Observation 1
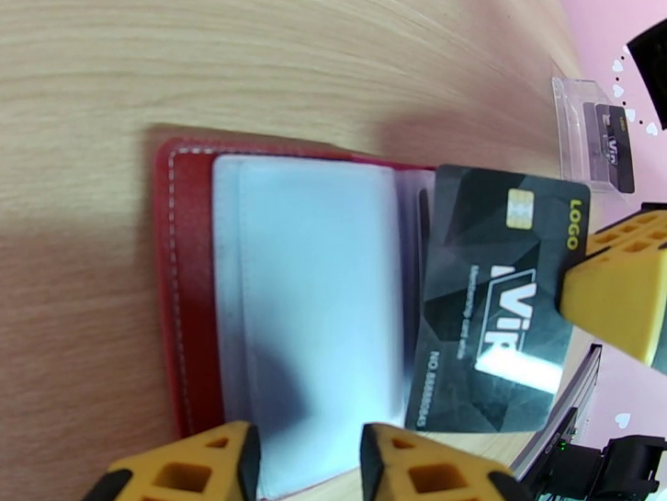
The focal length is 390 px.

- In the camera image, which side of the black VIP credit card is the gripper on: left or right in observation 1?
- Left.
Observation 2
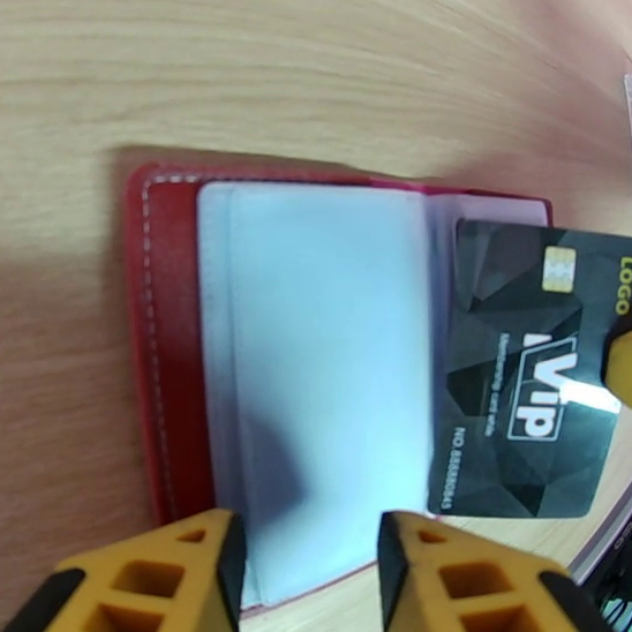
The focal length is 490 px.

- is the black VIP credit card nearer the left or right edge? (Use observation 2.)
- Right.
